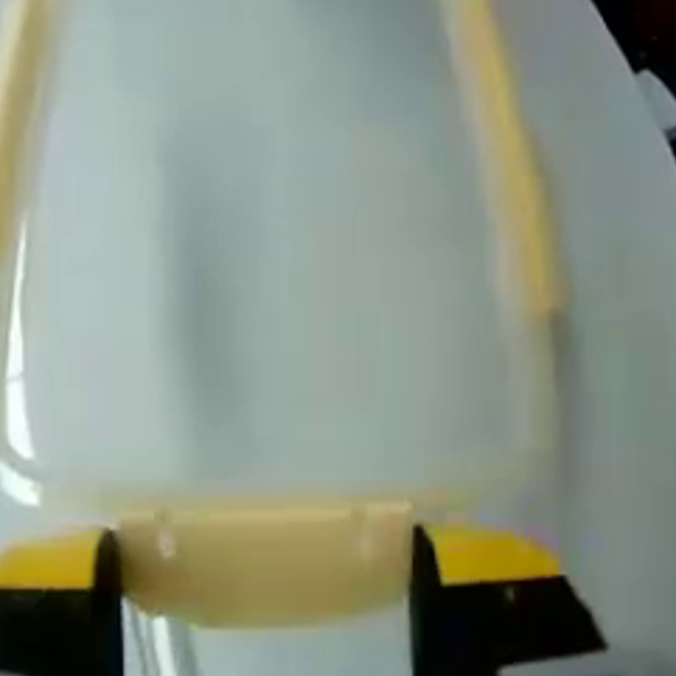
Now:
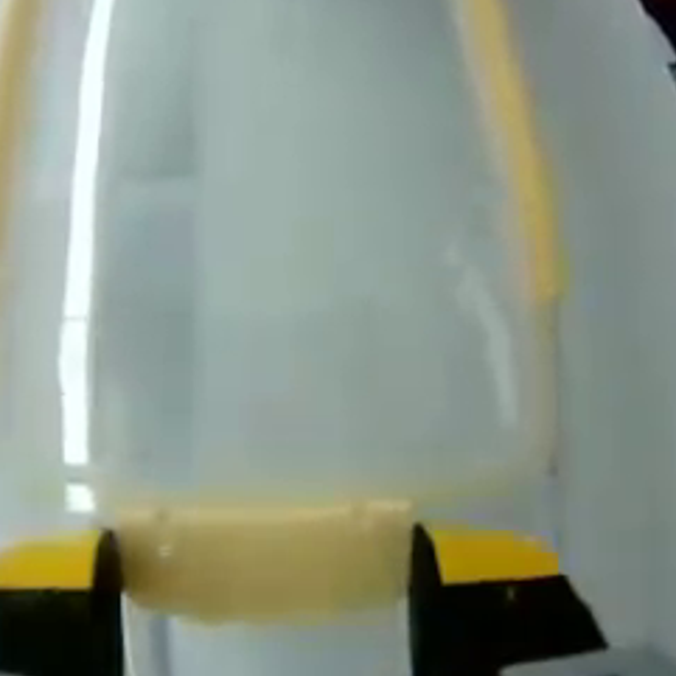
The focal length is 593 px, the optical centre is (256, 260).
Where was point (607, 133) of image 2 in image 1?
[625, 291]
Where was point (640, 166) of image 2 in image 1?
[662, 321]
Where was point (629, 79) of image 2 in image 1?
[646, 215]
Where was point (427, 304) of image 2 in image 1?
hidden
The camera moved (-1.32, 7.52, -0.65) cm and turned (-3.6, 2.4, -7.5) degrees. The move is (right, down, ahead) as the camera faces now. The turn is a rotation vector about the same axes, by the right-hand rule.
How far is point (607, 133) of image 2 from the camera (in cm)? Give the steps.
Match in image 1: (625, 291)
Lens distortion: too large to triangulate
Estimated depth ≈ 22.5 cm
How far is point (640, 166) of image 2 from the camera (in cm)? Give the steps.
Match in image 1: (662, 321)
Lens distortion: too large to triangulate
Estimated depth ≈ 22.0 cm
